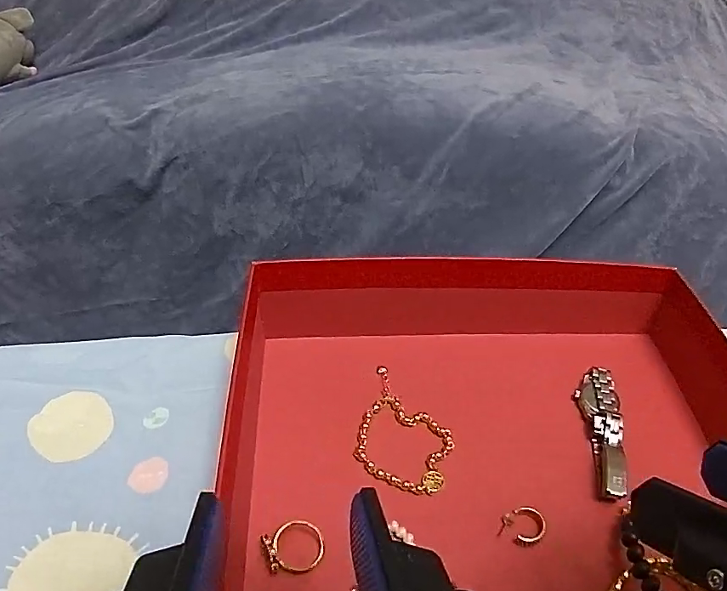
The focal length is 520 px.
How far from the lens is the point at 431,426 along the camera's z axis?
236 mm

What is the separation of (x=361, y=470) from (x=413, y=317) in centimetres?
9.2

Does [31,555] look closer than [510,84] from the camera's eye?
Yes

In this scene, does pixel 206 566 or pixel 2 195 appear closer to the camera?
pixel 206 566

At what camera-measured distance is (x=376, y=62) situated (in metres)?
0.78

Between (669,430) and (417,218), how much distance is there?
20.24 inches

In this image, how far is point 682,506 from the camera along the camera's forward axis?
11.4 cm

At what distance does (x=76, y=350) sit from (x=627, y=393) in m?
0.31

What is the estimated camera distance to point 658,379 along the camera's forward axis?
0.27m

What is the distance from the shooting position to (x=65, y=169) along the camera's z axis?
0.65 m

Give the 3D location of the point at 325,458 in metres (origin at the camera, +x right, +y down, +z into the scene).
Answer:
(-0.016, 0.071, 0.221)

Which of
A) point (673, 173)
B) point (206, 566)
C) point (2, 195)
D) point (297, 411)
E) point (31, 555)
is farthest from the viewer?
point (673, 173)

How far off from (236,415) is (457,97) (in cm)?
63.3

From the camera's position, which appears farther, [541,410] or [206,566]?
[541,410]

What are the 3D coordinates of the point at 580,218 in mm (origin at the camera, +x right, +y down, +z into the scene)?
(321, -122, 730)

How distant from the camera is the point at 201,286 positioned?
0.74 meters

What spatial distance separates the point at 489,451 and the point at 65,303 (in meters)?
0.73

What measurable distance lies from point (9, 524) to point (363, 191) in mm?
594

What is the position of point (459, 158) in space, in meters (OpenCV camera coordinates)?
(0.132, -0.187, 0.692)

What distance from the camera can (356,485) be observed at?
211 millimetres

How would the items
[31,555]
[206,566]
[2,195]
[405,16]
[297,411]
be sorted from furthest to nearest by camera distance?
[405,16]
[2,195]
[297,411]
[31,555]
[206,566]

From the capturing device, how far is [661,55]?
37.40 inches

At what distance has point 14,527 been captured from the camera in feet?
0.58
